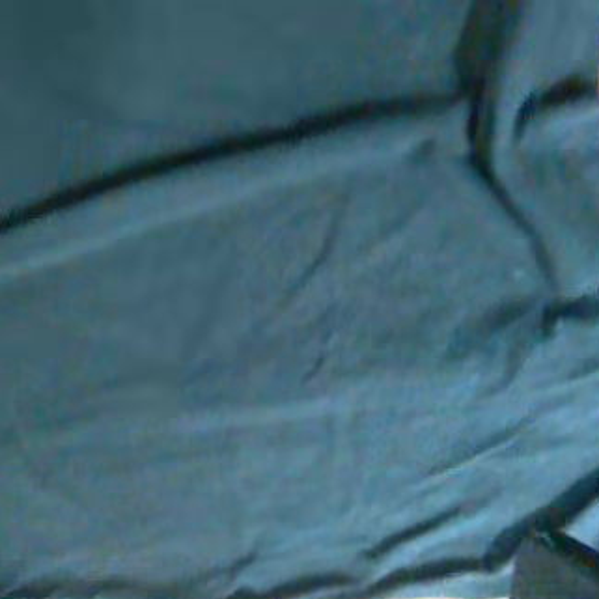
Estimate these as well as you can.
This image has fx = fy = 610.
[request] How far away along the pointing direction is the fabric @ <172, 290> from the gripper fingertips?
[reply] 23.0cm
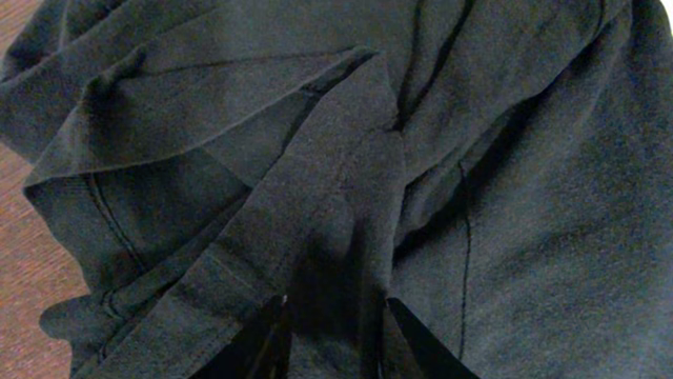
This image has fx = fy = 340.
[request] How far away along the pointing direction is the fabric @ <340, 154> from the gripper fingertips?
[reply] 3.5cm
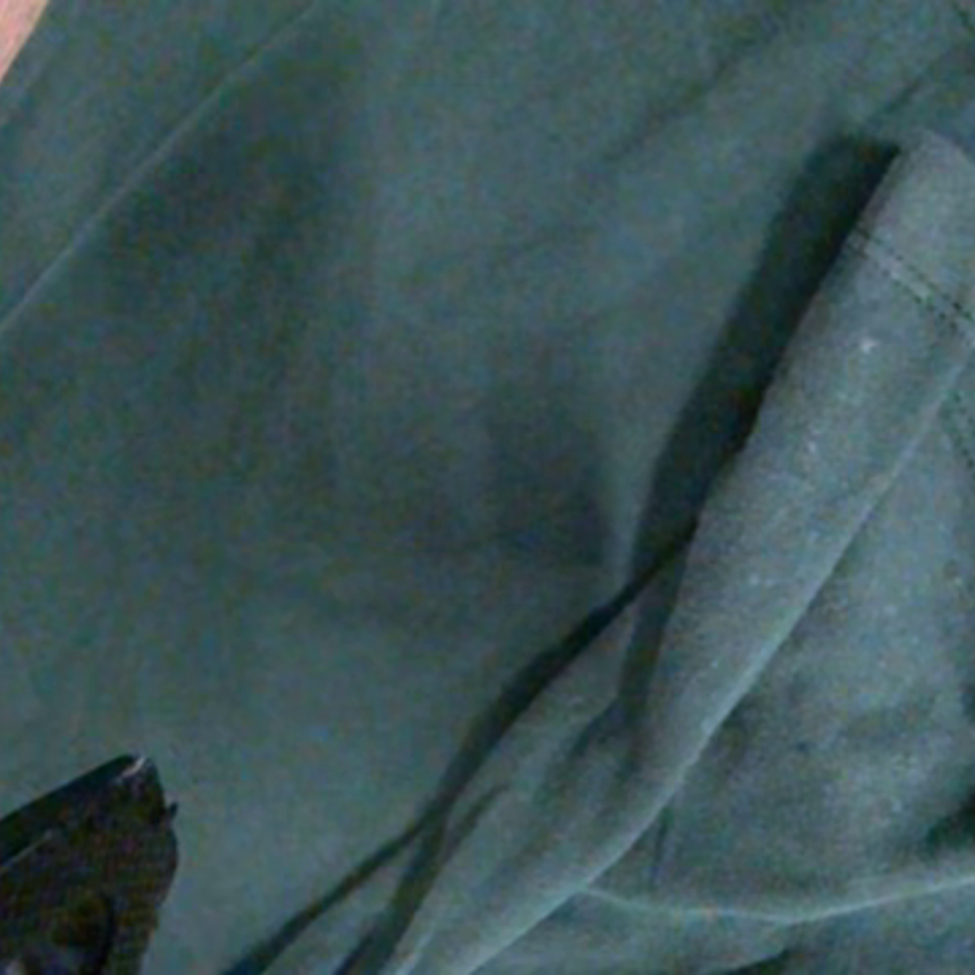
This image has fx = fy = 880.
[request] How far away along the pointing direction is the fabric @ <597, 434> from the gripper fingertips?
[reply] 13.0cm
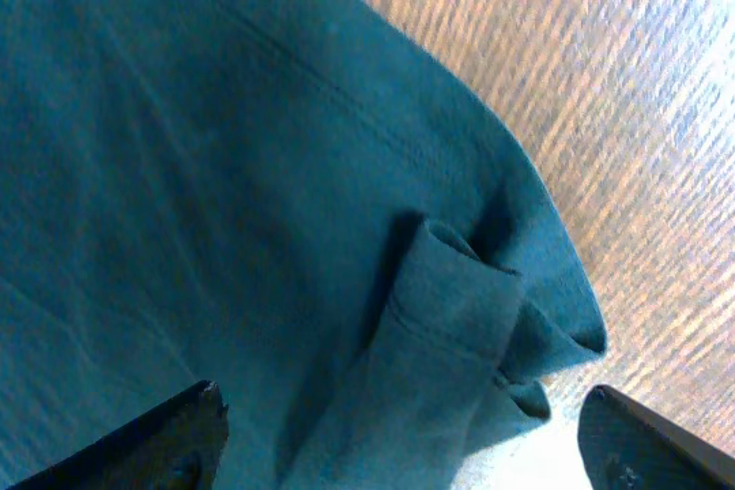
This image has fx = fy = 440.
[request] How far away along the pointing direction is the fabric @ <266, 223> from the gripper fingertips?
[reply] 6.1cm
